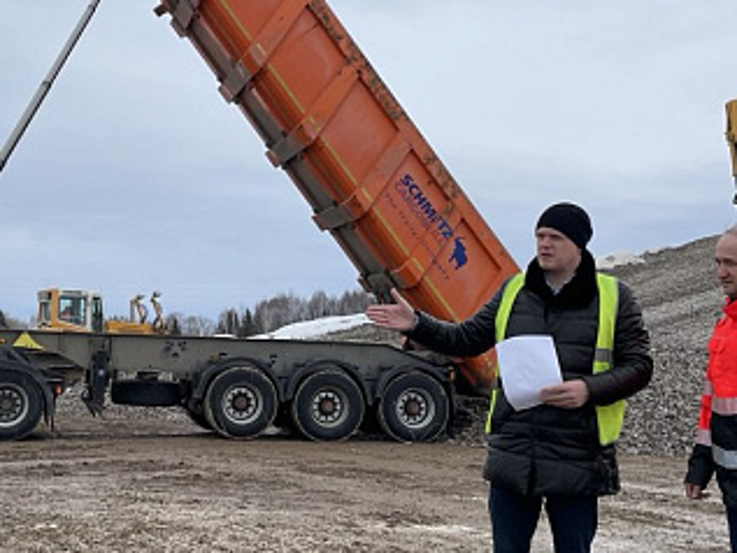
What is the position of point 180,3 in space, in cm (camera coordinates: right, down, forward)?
(-192, -278, 1072)

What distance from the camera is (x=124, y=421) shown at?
14.2m

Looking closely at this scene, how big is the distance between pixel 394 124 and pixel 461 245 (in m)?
1.53

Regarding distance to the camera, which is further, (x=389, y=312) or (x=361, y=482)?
(x=361, y=482)

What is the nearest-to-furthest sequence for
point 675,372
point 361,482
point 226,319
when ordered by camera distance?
1. point 361,482
2. point 675,372
3. point 226,319

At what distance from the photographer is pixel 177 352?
12.1m

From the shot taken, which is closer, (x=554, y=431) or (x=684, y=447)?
(x=554, y=431)

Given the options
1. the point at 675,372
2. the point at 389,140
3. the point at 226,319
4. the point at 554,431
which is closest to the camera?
the point at 554,431

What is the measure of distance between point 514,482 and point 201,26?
27.1 feet

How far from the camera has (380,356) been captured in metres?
12.6

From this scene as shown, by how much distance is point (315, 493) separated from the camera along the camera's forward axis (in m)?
8.44

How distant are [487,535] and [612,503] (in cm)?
234

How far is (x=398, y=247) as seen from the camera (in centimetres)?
1161

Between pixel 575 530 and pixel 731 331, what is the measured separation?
0.83 metres

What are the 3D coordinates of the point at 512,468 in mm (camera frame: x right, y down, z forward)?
(468, 632, 3573)

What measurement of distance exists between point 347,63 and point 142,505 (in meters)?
5.62

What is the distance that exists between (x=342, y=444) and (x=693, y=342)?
9.53 metres

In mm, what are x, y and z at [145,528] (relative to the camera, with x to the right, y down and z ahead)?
(-1328, 1501, 6224)

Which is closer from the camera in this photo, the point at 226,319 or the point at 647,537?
the point at 647,537

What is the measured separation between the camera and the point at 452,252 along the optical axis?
464 inches

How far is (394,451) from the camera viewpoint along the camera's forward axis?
11812mm

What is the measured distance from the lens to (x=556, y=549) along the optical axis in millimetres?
3716

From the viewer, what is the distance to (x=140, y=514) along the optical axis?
677 centimetres
